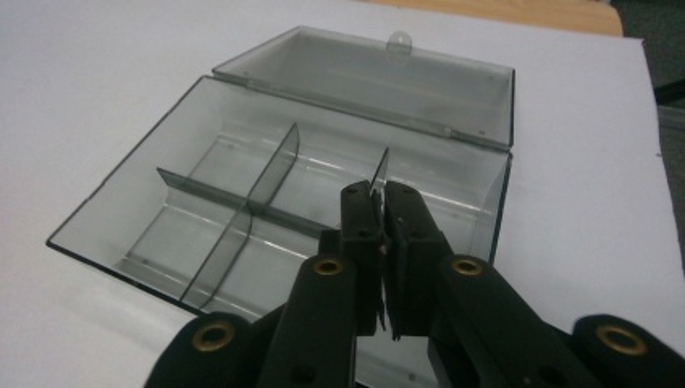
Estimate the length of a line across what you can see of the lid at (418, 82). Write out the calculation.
True size ≈ 20.5 cm
Opposite edges: (263, 44), (511, 106)
Size in the image = √((511 - 263)² + (106 - 44)²) = 256 px
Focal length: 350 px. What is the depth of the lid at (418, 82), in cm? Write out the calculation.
Distance = focal length × true size / size in the image = 350 × 20.5 / 256 = 28.0 cm
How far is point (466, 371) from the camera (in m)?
0.062
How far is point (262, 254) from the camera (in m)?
0.193
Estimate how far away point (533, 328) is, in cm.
5.5
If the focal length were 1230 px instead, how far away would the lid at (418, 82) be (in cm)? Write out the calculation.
Distance = focal length × true size / size in the image = 1230 × 20.5 / 256 = 98.5 cm
